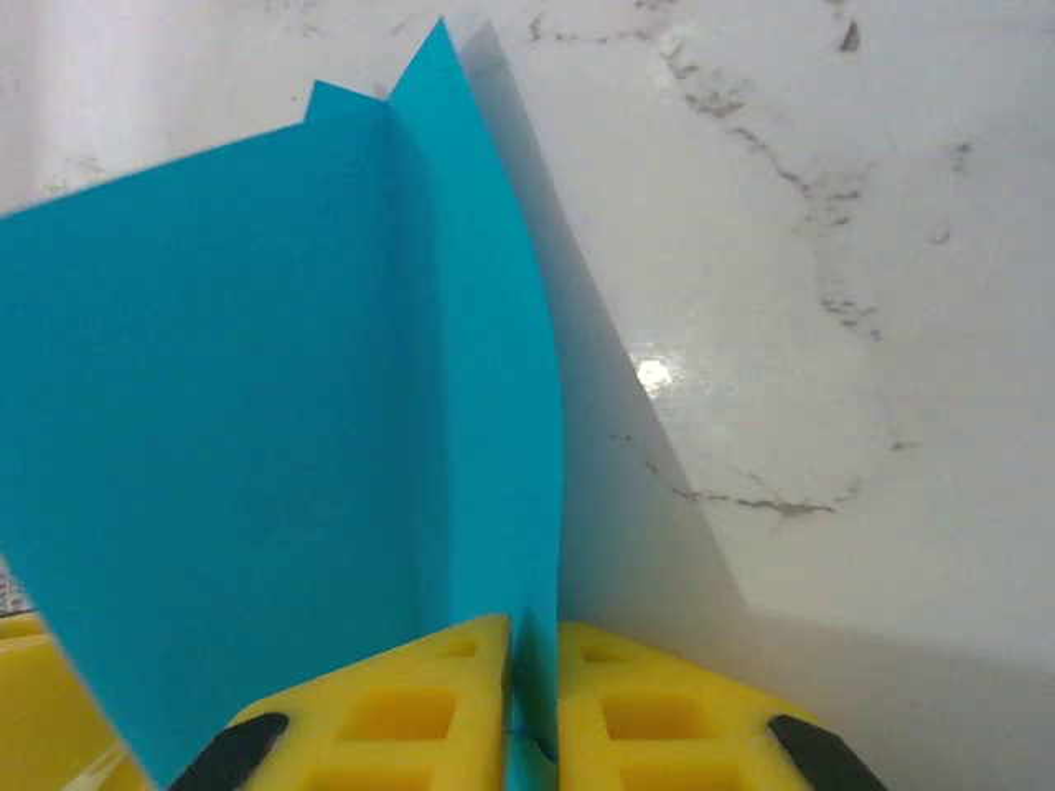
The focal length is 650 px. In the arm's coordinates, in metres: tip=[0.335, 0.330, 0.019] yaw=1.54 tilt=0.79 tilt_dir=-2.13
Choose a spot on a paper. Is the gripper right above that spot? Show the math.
Paper: pixel (281, 391)
Spot straight below the gripper: (531, 651)
Offset right in the picture ≈ -0.031 m
Offset up in the picture ≈ 0.037 m
Picture right, in the arm's axes = (cos(yaw), sin(yaw)) = (cos(1.54), sin(1.54)) = (0.031, 1.000)
Picture up, in the arm's axes = (-sin(yaw), cos(yaw)) = (-1.000, 0.031)
Move = offset right · picture right + offset up · picture up = -0.031 · (0.031, 1.000) + 0.037 · (-1.000, 0.031) = (-0.038, -0.030) m
Target = tip + move = (0.335, 0.330) + (-0.038, -0.030) = (0.297, 0.300) m
Length of the move = √((-0.038)² + (-0.030)²) = 0.048 m
Lined up (within 0.02 m)? 0.048 ≥ 0.02, so no
